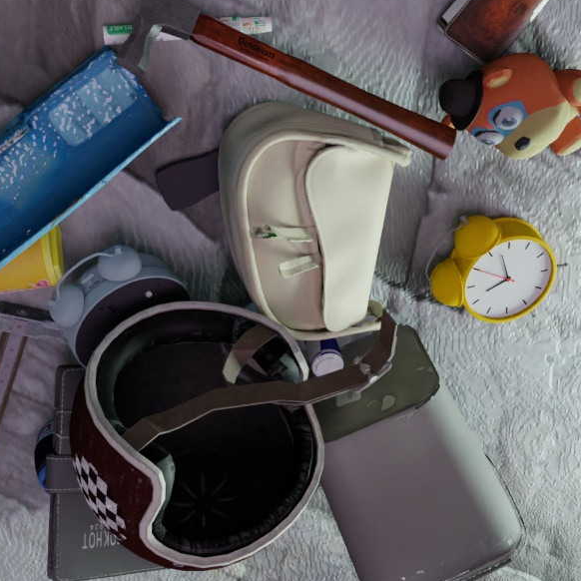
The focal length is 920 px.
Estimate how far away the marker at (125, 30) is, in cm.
80.2
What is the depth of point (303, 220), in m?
0.794
